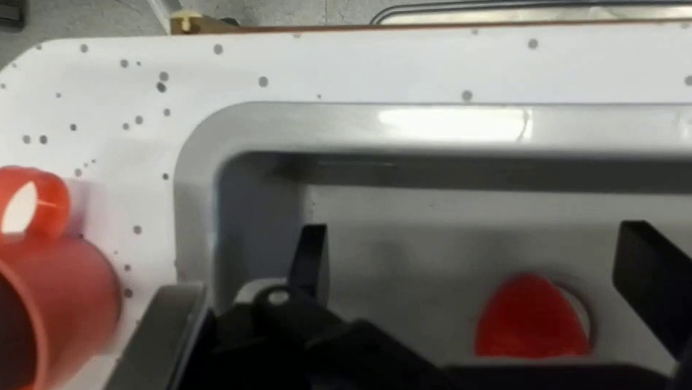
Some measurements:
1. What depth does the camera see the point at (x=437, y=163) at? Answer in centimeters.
22.3 centimeters
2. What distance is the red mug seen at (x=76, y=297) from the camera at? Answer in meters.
0.172 meters
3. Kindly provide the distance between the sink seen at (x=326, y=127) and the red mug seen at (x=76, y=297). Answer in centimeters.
9.3 centimeters
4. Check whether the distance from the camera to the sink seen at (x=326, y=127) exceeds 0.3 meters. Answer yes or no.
no
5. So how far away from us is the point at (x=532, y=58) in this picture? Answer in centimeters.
15.1 centimeters
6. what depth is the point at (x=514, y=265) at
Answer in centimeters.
22.1 centimeters
